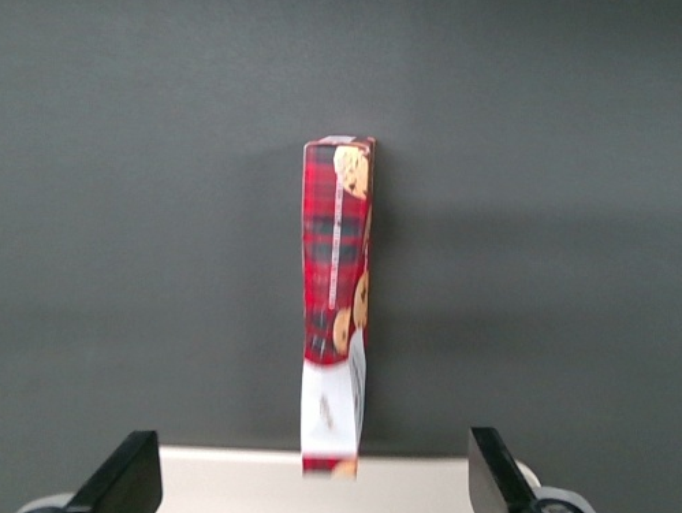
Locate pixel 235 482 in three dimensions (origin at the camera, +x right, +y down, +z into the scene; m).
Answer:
(-0.094, 0.203, 0.475)

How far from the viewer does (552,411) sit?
0.461 meters

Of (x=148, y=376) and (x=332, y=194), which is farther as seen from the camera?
(x=148, y=376)

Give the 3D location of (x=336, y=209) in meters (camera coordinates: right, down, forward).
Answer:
(-0.002, -0.028, 0.320)

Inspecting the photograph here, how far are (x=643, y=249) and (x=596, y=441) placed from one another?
6.91 inches

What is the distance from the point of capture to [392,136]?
41.5cm

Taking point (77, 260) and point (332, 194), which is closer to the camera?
point (332, 194)

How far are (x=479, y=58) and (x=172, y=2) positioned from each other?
0.236 meters

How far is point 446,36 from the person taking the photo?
1.307ft

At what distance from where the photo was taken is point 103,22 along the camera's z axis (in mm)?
406

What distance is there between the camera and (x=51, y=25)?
40.7 centimetres

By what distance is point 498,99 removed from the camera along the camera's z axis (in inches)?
15.98

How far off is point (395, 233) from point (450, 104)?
10.9cm

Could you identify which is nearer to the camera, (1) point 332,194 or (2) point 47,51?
(1) point 332,194

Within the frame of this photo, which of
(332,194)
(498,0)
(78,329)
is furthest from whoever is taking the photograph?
(78,329)

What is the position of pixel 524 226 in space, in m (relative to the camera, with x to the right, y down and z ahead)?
(0.148, -0.024, 0.426)

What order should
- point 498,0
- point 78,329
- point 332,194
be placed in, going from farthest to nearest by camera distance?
point 78,329 → point 498,0 → point 332,194

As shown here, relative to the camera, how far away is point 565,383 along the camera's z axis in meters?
0.455

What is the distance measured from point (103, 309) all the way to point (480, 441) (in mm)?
399

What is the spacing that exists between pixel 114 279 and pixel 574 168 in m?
0.388

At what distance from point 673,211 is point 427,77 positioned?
0.738ft

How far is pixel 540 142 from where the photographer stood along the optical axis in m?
0.411

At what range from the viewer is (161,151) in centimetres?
42.5
